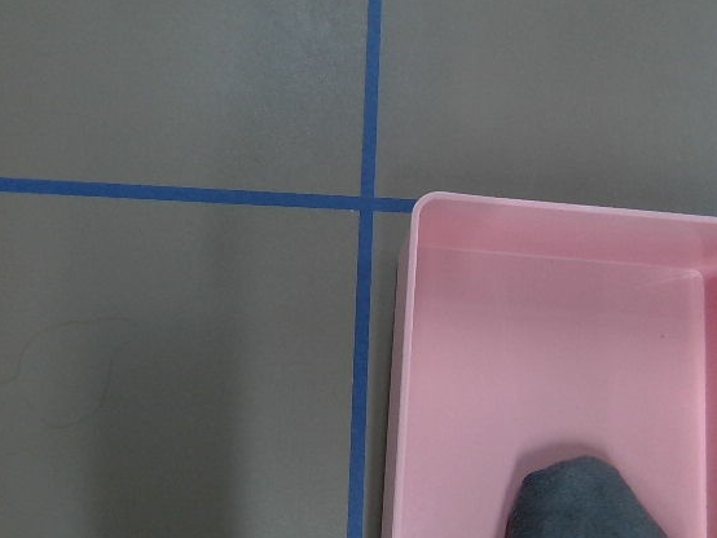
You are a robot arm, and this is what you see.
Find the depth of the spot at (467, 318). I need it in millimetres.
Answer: The spot at (467, 318) sits about 423 mm away.
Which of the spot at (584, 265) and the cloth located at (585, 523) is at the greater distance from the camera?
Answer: The spot at (584, 265) is the farther one.
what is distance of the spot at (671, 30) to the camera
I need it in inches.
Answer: Roughly 18.5 in.
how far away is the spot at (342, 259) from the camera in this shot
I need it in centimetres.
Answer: Maybe 42.3 cm.
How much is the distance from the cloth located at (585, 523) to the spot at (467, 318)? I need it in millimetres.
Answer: Just about 146 mm.
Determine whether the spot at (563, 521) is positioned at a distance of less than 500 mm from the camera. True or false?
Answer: true
